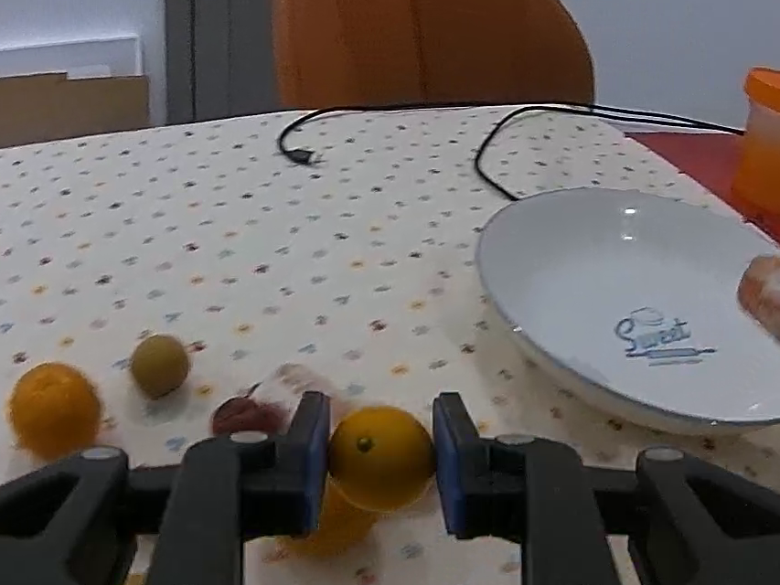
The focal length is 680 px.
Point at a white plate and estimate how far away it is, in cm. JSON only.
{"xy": [576, 269], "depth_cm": 38.0}
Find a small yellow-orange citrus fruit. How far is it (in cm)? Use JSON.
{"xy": [381, 456], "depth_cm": 12.5}
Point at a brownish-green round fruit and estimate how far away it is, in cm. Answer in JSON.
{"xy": [160, 365], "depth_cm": 27.5}
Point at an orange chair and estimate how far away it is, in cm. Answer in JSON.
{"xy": [425, 17], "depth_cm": 78.4}
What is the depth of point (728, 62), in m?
1.072
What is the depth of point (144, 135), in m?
0.524
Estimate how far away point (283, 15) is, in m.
0.623
